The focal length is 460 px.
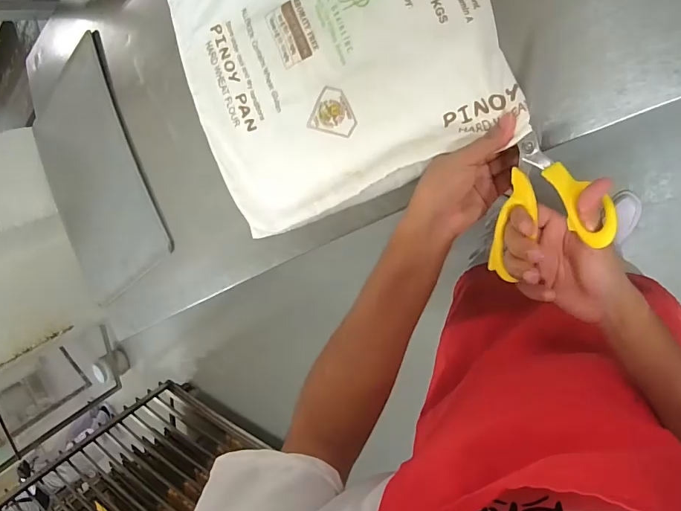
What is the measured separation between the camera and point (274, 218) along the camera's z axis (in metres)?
0.586

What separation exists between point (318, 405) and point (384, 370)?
0.235ft

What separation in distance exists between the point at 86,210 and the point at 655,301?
1.013 meters

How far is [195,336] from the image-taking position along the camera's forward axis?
246.7 cm

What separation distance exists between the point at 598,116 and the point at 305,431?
0.425 metres

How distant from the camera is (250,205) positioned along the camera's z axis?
61.3cm

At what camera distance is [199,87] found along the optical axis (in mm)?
605

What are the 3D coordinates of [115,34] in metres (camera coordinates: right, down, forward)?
(-0.435, -0.391, 0.696)

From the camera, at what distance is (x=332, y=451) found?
40.4cm

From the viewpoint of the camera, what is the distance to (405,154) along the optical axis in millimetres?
458

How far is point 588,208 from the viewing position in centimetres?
30.9

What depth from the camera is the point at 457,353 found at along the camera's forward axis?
0.584 meters

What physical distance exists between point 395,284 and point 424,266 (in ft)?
0.106

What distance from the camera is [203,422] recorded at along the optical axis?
2634mm

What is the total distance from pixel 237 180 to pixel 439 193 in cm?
31.7

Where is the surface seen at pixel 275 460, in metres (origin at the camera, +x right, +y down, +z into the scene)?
(-0.060, 0.168, 0.351)

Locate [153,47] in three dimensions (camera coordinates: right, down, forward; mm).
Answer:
(-319, -328, 646)
